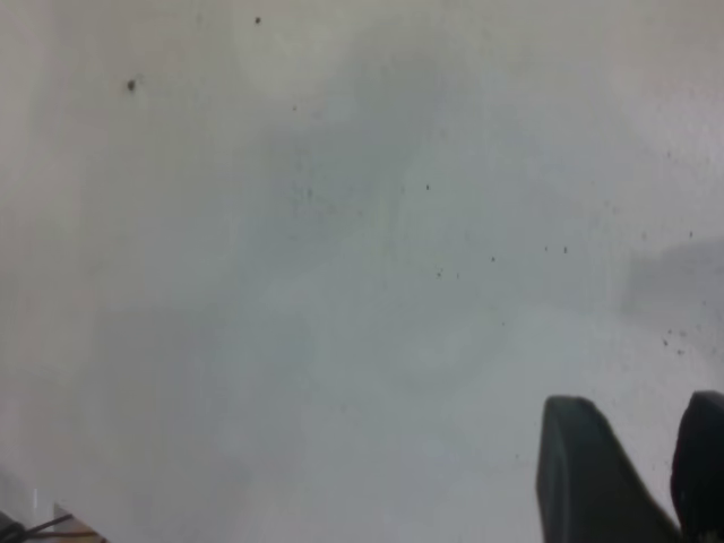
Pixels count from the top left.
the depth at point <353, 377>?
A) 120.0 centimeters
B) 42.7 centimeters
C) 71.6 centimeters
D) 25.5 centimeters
D)
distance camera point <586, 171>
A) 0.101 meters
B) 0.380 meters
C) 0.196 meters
C)
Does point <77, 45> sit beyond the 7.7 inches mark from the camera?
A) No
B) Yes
B)
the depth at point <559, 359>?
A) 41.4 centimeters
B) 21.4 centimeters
B)
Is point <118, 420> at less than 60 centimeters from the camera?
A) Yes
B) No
A)
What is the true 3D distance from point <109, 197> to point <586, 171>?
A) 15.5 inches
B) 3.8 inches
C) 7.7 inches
C)
